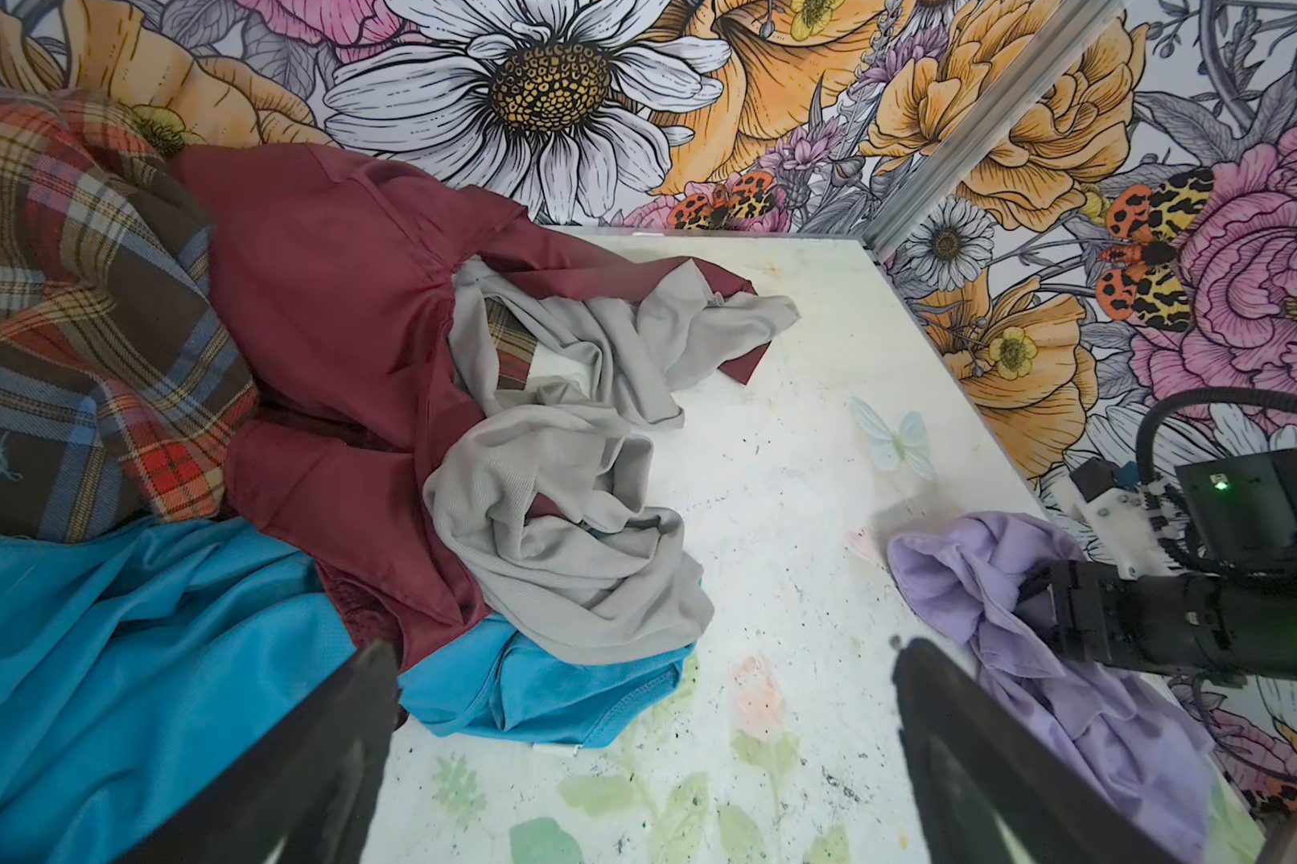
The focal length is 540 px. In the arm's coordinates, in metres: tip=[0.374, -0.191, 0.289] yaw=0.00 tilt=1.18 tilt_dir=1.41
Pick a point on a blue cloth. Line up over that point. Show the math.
Blue cloth: pixel (488, 688)
Where the gripper would land: (455, 791)
Offset right in the image ≈ 0.007 m
Offset up in the image ≈ 0.044 m
Image right, in the arm's axes = (cos(yaw), sin(yaw)) = (cos(0.00), sin(0.00)) = (1.000, 0.000)
Image up, in the arm's axes = (-sin(yaw), cos(yaw)) = (0.000, 1.000)
Move = offset right · image right + offset up · image up = 0.007 · (1.000, 0.000) + 0.044 · (0.000, 1.000) = (0.007, 0.044) m
Target = tip + move = (0.374, -0.191) + (0.007, 0.044) = (0.381, -0.147) m
Length of the move = √(0.007² + 0.044²) = 0.045 m
Lined up before the move (within 0.02 m)? 0.045 ≥ 0.02, so no
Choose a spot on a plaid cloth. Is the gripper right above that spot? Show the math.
Plaid cloth: pixel (76, 389)
Where the gripper would land: (455, 791)
Offset right in the image ≈ -0.191 m
Offset up in the image ≈ 0.117 m
Image right, in the arm's axes = (cos(yaw), sin(yaw)) = (cos(0.00), sin(0.00)) = (1.000, 0.000)
Image up, in the arm's axes = (-sin(yaw), cos(yaw)) = (0.000, 1.000)
Move = offset right · image right + offset up · image up = -0.191 · (1.000, 0.000) + 0.117 · (0.000, 1.000) = (-0.191, 0.117) m
Target = tip + move = (0.374, -0.191) + (-0.191, 0.117) = (0.183, -0.074) m
Length of the move = √((-0.191)² + 0.117²) = 0.224 m
Lined up (within 0.02 m)? 0.224 ≥ 0.02, so no
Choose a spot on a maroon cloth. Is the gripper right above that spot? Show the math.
Maroon cloth: pixel (343, 241)
Where the gripper would land: (455, 791)
Offset right in the image ≈ -0.131 m
Offset up in the image ≈ 0.250 m
Image right, in the arm's axes = (cos(yaw), sin(yaw)) = (cos(0.00), sin(0.00)) = (1.000, 0.000)
Image up, in the arm's axes = (-sin(yaw), cos(yaw)) = (0.000, 1.000)
Move = offset right · image right + offset up · image up = -0.131 · (1.000, 0.000) + 0.250 · (0.000, 1.000) = (-0.131, 0.250) m
Target = tip + move = (0.374, -0.191) + (-0.131, 0.250) = (0.243, 0.059) m
Length of the move = √((-0.131)² + 0.250²) = 0.282 m
Lined up (within 0.02 m)? 0.282 ≥ 0.02, so no
